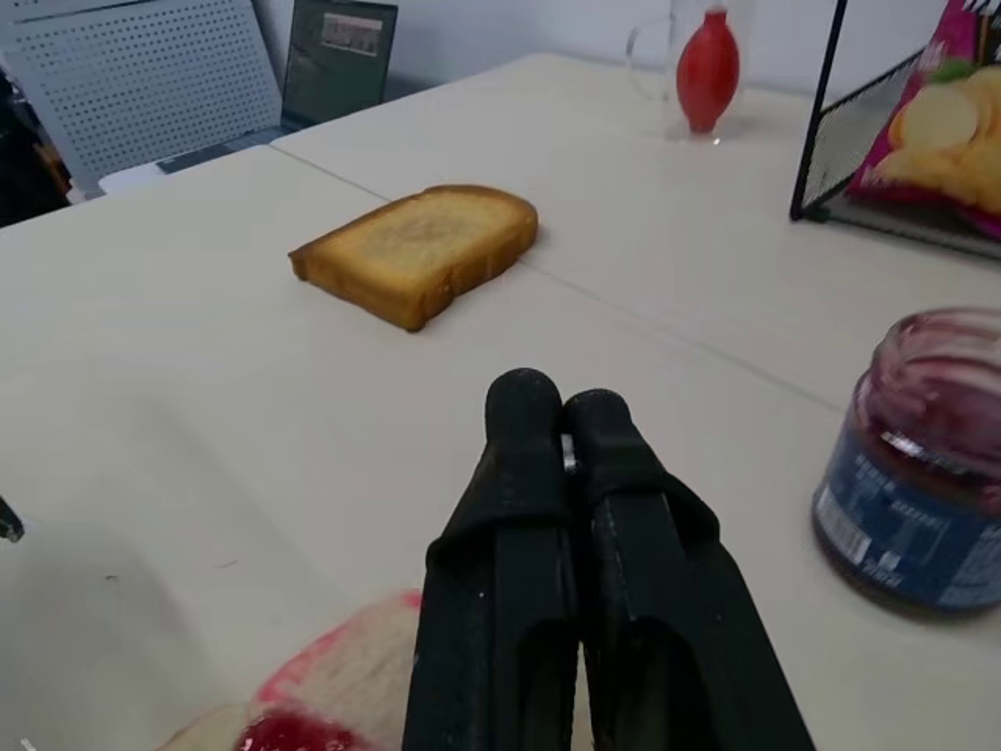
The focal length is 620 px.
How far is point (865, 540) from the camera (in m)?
0.19
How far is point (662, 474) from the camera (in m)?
0.07
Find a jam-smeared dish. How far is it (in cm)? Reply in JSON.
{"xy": [909, 493], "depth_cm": 16.8}
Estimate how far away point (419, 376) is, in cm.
30.5
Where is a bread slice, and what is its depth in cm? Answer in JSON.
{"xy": [404, 258], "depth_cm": 36.3}
